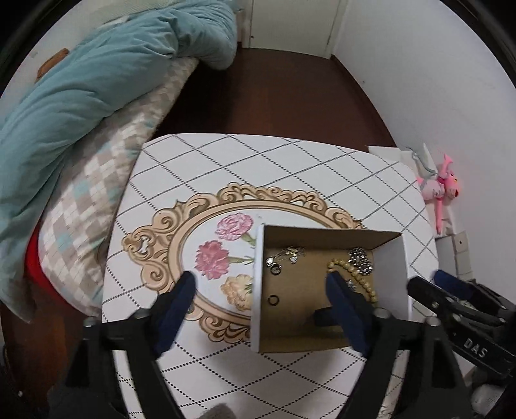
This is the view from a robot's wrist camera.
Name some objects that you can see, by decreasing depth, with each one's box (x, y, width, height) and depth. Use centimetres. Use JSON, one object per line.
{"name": "silver charm jewelry", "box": [348, 247, 25, 29], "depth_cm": 24.1}
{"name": "beige bead bracelet", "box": [327, 259, 51, 44], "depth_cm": 23.4}
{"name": "black ring", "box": [267, 295, 13, 11], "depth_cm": 22.0}
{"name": "open cardboard box", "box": [251, 224, 161, 129], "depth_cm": 21.9}

